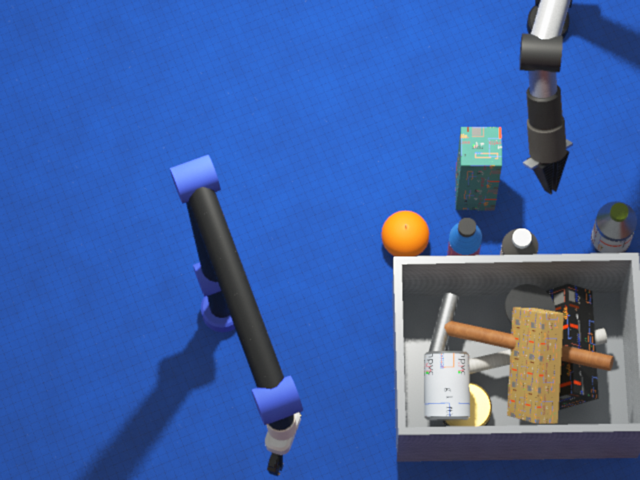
### The box near x=478, y=168 is how far from the camera?
11.4 feet.

### The can near x=446, y=385 is how far from the camera?
11.1 feet.

### The spot at x=396, y=382 is how far from the camera?
11.2 feet.

### The bottle near x=465, y=239 is how far from the camera?
11.5 feet.

### The spot at x=127, y=374 is how far from the camera?
11.7 feet.

### The spot at x=461, y=394 is how far from the camera?
11.2 feet.

### Quick one: depth of the spot at x=266, y=288?
11.9 feet.

